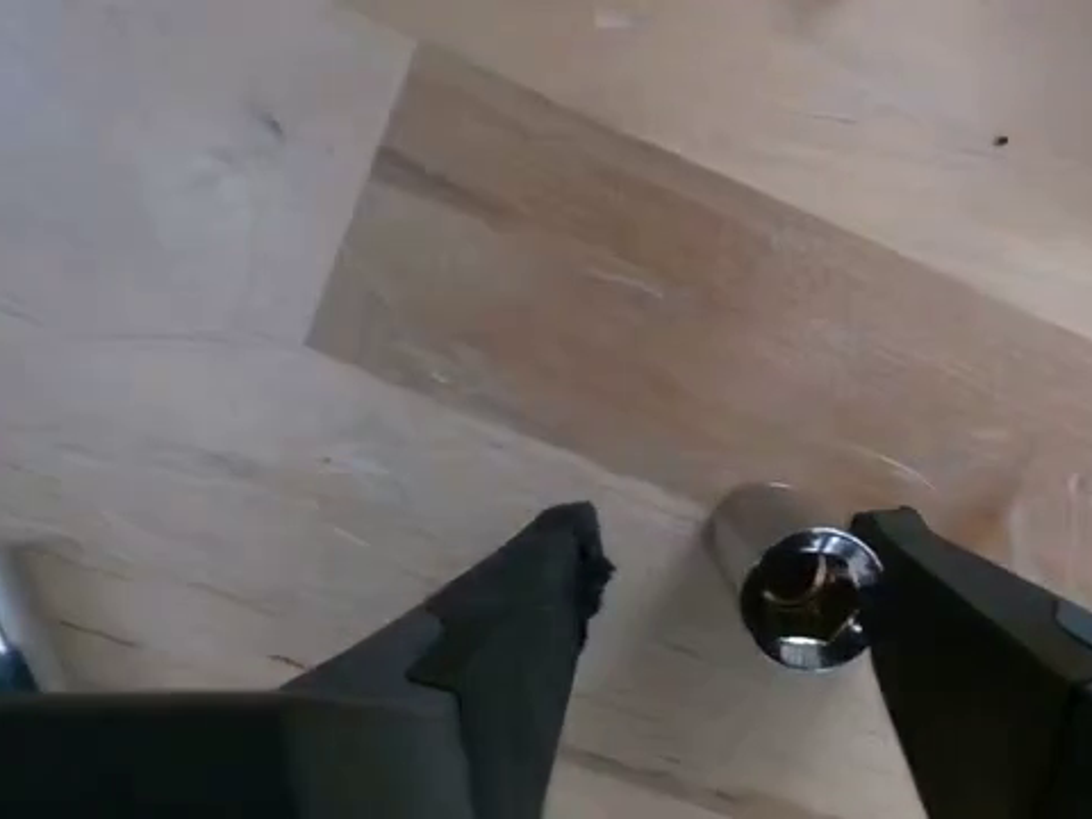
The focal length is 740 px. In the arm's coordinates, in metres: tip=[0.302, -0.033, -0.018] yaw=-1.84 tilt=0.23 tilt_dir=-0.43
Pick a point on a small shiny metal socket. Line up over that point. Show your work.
Small shiny metal socket: at (806, 599)
Where the gripper would land: (728, 536)
Offset right in the picture: about 0.005 m
Offset up in the picture: about -0.001 m
Picture right, in the arm's axes = (cos(yaw), sin(yaw)) = (cos(-1.84), sin(-1.84)) = (-0.266, -0.964)
Picture up, in the arm's axes = (-sin(yaw), cos(yaw)) = (0.964, -0.266)
Move = offset right * picture right + offset up * picture up = 0.005 * (-0.266, -0.964) + (-0.001) * (0.964, -0.266) = (-0.002, -0.005) m
New position = tip + move = (0.302, -0.033) + (-0.002, -0.005) = (0.300, -0.038) m
Length of the move = sqrt((-0.002)^2 + (-0.005)^2) = 0.005 m
Lined up to begin with (within 0.02 m)? 0.005 < 0.02, so yes
